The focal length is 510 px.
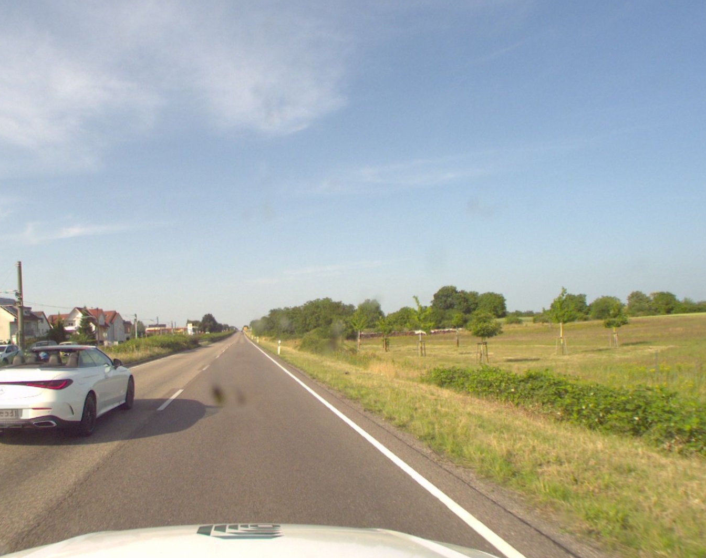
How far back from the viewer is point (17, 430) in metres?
4.96

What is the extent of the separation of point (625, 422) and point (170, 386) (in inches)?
429

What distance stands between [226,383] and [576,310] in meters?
35.8

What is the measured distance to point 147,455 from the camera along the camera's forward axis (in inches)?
233

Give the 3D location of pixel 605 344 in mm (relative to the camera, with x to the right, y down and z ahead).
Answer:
(24038, 6746, 57664)

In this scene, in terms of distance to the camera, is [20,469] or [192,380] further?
[192,380]

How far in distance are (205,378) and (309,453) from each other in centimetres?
1193

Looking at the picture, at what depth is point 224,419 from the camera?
8.78m

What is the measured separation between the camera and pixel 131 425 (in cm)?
795

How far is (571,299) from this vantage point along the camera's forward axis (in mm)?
45449

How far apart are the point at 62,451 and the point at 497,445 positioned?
5707 millimetres

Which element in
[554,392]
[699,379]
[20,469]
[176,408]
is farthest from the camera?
[699,379]

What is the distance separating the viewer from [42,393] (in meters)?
5.45

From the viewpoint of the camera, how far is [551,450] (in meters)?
7.03

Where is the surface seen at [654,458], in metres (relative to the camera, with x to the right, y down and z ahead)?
(3.58, 2.24, 7.17)

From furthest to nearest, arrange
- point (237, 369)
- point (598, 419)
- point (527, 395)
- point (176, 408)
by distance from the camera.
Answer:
point (237, 369) > point (527, 395) > point (598, 419) > point (176, 408)

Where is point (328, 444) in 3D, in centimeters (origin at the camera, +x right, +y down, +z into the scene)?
(-36, 225, 698)

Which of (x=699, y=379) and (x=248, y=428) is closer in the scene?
(x=248, y=428)

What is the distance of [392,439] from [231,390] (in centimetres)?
722

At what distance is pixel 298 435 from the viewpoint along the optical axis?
7.50 meters

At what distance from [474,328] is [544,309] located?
12268 millimetres

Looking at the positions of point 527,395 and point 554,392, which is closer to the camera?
point 554,392

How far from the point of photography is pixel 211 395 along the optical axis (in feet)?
40.2
